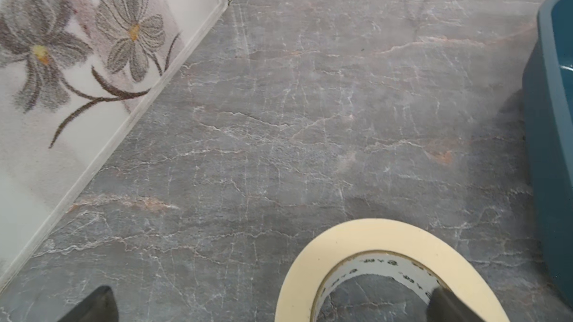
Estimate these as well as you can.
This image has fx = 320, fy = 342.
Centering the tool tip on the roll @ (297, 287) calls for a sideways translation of 0.6 in to the right.
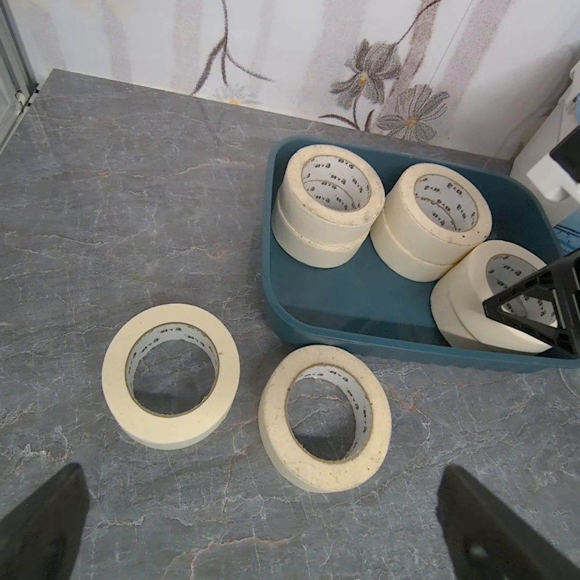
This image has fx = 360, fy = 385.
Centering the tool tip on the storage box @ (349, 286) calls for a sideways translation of 4.2 in to the right.
